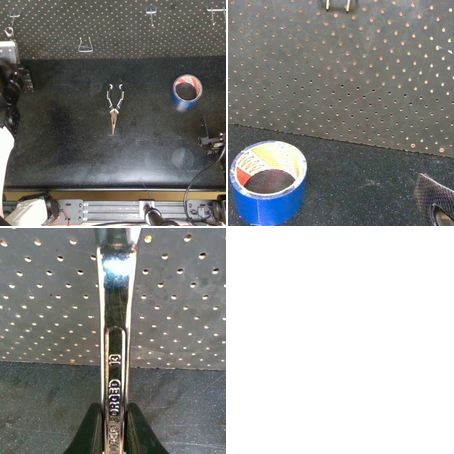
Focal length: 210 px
- delta to the tape roll @ 269,182 (gripper frame) (millimeters; count right and down and forward as positive): (-72, 141, 129)
